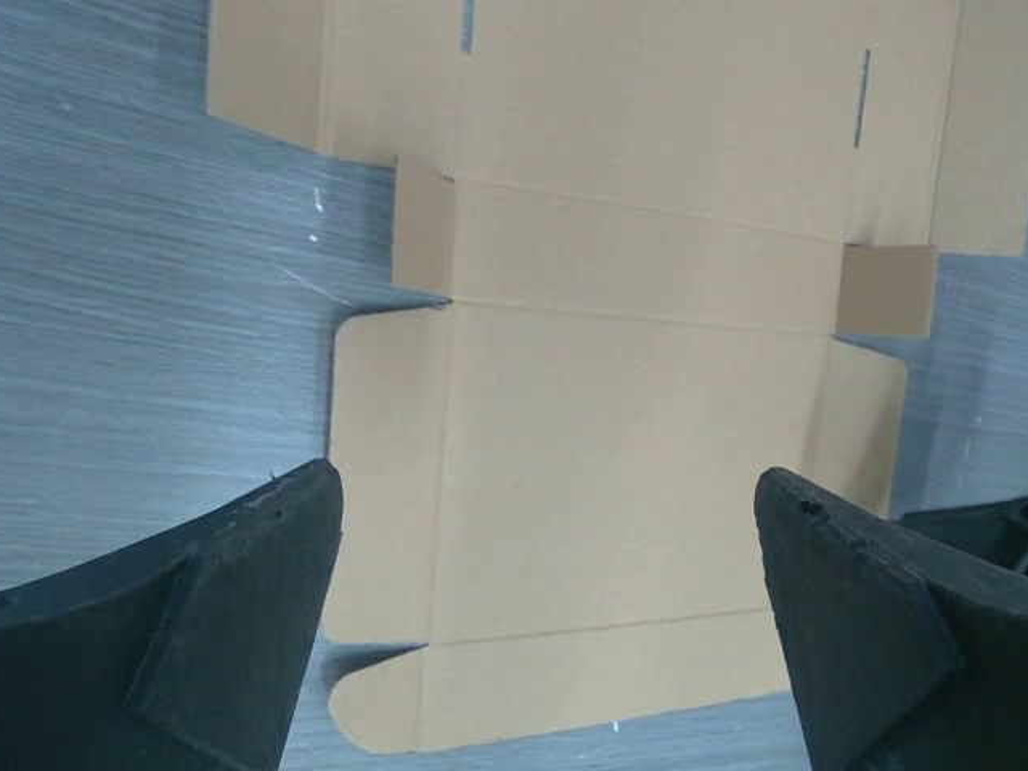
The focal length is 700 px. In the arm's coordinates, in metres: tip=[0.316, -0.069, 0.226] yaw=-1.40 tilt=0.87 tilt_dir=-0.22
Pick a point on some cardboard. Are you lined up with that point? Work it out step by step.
Cardboard: pixel (673, 143)
Spot straight below the gripper: (378, 392)
Error right in the picture ≈ 0.163 m
Error up in the picture ≈ 0.132 m
Picture right, in the arm's axes = (cos(yaw), sin(yaw)) = (cos(-1.40), sin(-1.40)) = (0.170, -0.985)
Picture up, in the arm's axes = (-sin(yaw), cos(yaw)) = (0.985, 0.170)
Move = error right * picture right + error up * picture up = 0.163 * (0.170, -0.985) + 0.132 * (0.985, 0.170) = (0.158, -0.138) m
New position = tip + move = (0.316, -0.069) + (0.158, -0.138) = (0.474, -0.207) m
Distance to move = sqrt(0.158^2 + (-0.138)^2) = 0.210 m
Lined up (within 0.02 m)? 0.210 >= 0.02, so no
